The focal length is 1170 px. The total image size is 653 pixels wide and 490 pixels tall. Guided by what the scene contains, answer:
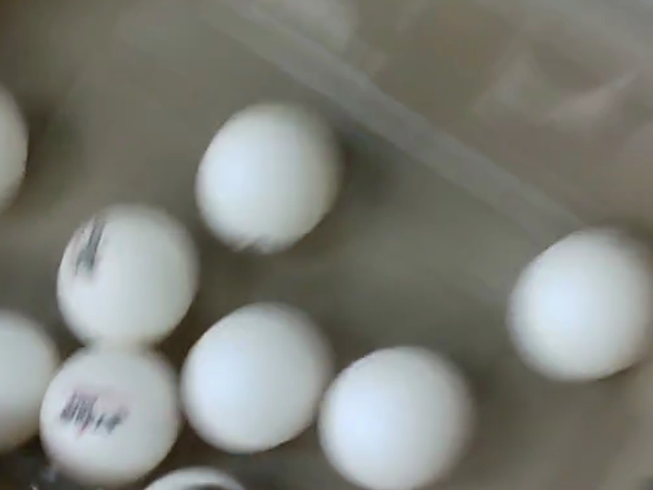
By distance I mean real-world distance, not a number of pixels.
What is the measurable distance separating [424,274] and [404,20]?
0.269 ft

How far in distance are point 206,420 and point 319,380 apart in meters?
0.034

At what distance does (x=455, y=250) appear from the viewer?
0.358 meters

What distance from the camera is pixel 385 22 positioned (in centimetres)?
33.0

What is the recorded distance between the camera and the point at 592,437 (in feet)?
1.114

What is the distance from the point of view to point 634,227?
1.104 feet

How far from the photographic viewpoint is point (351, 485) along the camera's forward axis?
35.4cm

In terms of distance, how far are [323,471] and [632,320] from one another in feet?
0.347

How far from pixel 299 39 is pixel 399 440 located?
0.460 feet

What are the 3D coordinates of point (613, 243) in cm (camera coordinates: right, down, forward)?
(8.1, -0.1, 32.6)

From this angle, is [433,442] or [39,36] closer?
[433,442]

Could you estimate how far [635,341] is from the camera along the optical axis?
0.318 m

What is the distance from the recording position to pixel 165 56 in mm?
397

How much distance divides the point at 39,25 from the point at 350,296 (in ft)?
0.488

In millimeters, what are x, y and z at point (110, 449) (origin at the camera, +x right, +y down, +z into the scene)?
(-61, 58, 338)

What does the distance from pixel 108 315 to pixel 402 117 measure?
0.108 m

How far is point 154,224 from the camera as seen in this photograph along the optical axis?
1.184ft

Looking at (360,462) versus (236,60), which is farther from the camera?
(236,60)

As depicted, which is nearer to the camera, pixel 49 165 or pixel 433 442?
pixel 433 442

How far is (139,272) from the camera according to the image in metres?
0.351

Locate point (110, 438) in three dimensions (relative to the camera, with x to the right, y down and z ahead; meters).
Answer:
(-0.061, 0.055, 0.338)
